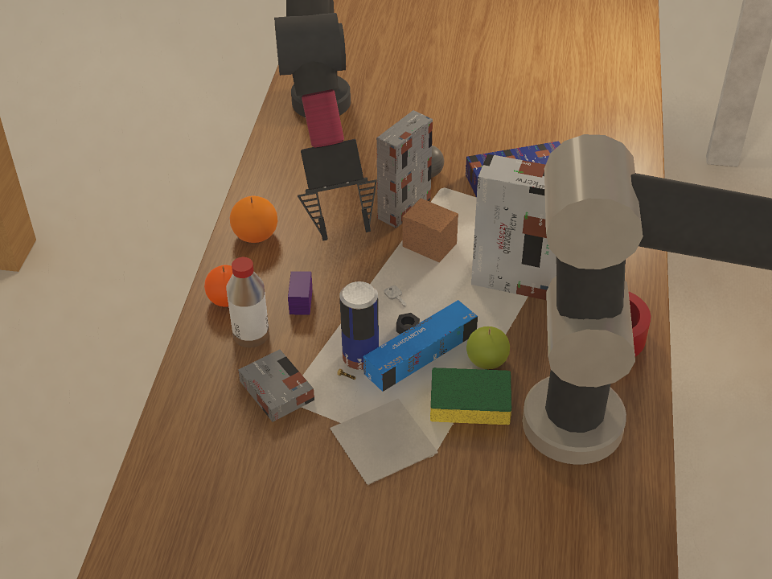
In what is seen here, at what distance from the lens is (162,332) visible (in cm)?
294.8

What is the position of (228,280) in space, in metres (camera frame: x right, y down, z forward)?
(-0.235, -0.014, 1.713)

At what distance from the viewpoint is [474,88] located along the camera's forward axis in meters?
2.163

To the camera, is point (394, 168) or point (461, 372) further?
point (394, 168)

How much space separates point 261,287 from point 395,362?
0.218 meters

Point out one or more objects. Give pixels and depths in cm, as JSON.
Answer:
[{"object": "nut", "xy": [404, 321], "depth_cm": 171.6}]

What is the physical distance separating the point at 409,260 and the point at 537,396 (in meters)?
0.357

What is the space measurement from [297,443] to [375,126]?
2.390 ft

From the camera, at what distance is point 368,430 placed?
1.575 m

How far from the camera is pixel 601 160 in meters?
1.274

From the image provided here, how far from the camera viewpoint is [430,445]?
1.555 metres

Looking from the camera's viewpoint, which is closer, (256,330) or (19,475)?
(256,330)

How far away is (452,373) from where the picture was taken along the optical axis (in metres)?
1.605

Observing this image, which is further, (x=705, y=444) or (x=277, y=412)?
(x=705, y=444)

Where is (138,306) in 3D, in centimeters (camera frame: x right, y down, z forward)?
(-65.0, 4.5, 301.5)

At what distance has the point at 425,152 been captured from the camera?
1.843 m

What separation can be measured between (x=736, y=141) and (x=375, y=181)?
1969mm

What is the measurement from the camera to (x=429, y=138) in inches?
72.11
